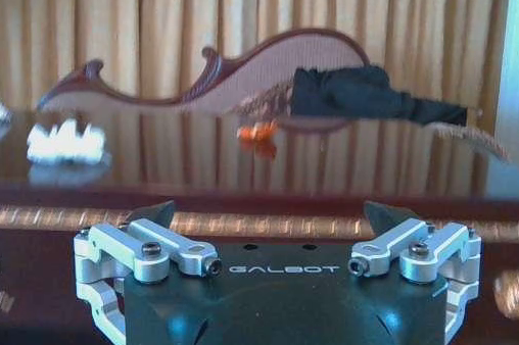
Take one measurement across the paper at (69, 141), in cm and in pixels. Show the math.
Real span ≈ 8.0 cm
Edge pixels: (27, 141), (105, 141)
Span in the image = 105 - 27 = 78 px
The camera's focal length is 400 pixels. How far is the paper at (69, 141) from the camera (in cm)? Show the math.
Depth = focal length × real span / span in the image = 400 × 8.0 / 78 = 41.0 cm
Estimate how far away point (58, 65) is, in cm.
242.2
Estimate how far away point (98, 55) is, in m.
2.423
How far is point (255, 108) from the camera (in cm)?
166.8
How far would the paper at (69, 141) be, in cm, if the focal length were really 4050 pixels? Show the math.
Depth = focal length × real span / span in the image = 4050 × 8.0 / 78 = 415.4 cm
